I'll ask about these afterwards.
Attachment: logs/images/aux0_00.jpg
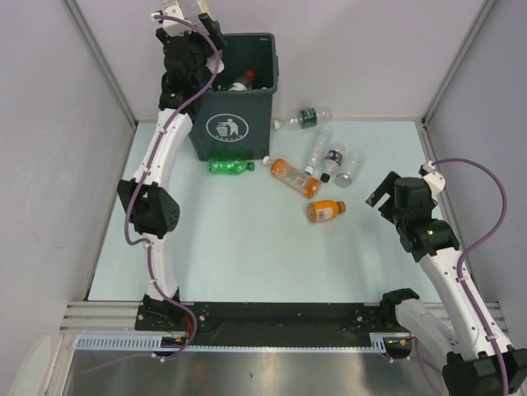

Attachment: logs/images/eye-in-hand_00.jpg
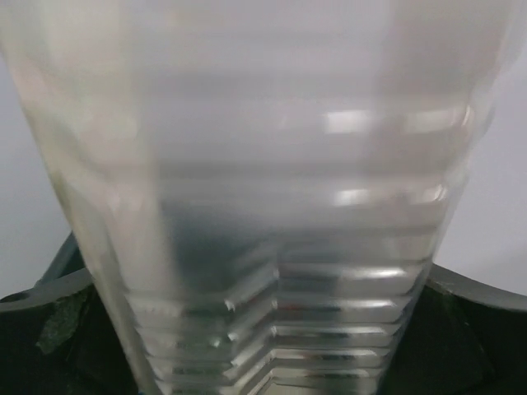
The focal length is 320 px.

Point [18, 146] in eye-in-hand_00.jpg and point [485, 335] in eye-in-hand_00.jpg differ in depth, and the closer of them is point [485, 335] in eye-in-hand_00.jpg.
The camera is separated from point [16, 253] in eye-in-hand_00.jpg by 36 cm.
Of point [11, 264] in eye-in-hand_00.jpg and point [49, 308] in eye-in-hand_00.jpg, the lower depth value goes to point [49, 308] in eye-in-hand_00.jpg.
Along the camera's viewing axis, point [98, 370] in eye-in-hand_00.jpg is 9 cm out.
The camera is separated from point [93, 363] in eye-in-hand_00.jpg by 8 cm.
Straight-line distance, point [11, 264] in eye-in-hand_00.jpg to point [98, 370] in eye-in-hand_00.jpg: 37 cm.
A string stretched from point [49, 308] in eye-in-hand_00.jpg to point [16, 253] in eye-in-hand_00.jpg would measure 37 cm.
